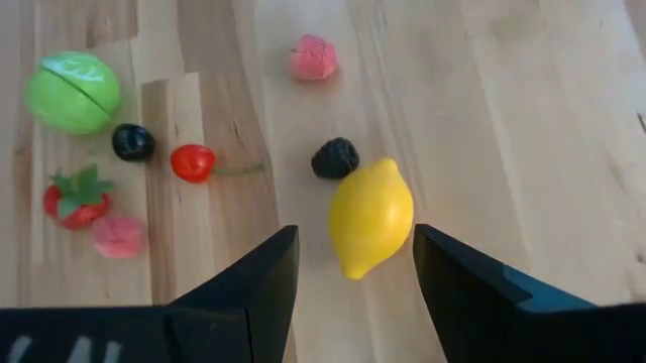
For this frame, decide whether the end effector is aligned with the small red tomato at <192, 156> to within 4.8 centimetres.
no

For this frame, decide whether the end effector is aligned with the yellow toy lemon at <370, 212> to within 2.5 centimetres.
yes

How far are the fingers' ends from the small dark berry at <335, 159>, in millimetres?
About 77 millimetres.

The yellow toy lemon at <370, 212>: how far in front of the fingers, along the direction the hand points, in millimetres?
41 millimetres along the approach axis.

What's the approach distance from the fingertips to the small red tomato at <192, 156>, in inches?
3.4 inches along the approach axis.

